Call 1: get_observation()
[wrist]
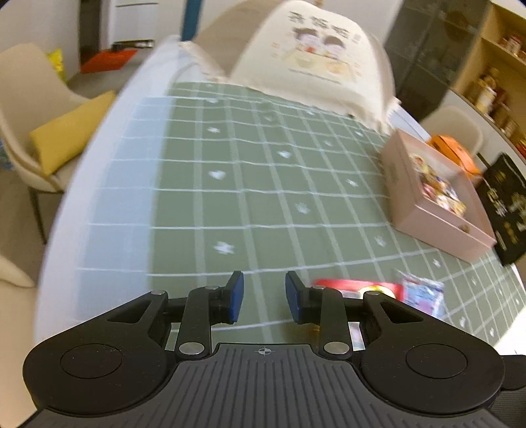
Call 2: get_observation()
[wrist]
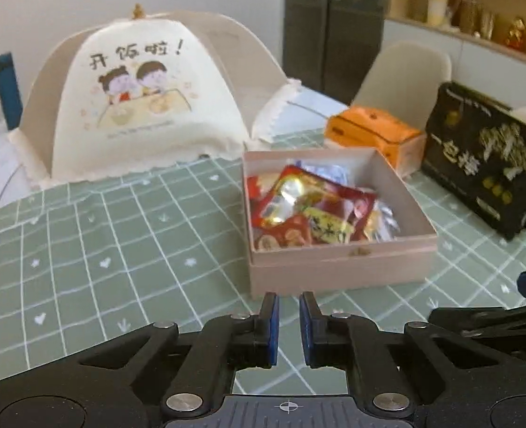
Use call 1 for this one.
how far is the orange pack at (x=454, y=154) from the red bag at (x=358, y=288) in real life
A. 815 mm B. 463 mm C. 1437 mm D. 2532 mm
B.
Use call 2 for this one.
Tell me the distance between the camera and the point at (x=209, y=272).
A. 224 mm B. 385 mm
B.
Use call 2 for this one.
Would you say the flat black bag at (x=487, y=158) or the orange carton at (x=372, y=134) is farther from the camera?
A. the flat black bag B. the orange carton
B.
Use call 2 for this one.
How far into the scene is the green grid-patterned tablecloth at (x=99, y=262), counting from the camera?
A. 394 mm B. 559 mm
A.
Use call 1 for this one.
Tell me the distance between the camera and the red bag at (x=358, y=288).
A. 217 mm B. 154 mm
A.
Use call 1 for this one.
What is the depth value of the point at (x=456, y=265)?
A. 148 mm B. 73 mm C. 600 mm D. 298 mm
D.
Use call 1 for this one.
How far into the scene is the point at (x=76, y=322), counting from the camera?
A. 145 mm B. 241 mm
A.
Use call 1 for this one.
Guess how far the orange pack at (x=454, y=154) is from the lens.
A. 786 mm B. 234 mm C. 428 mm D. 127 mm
C.
